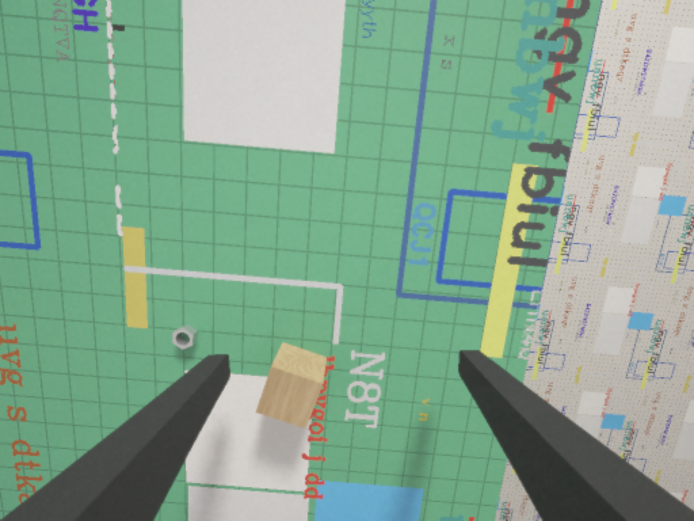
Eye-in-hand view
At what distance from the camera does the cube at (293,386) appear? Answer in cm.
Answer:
approx. 13.6 cm
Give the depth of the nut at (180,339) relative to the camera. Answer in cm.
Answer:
approx. 15.5 cm
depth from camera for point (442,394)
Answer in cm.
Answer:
approx. 16.2 cm
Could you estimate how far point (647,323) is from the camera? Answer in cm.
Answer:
approx. 94.7 cm
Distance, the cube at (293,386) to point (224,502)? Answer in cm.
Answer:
approx. 10.1 cm
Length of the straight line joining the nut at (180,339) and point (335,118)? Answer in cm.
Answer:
approx. 12.8 cm
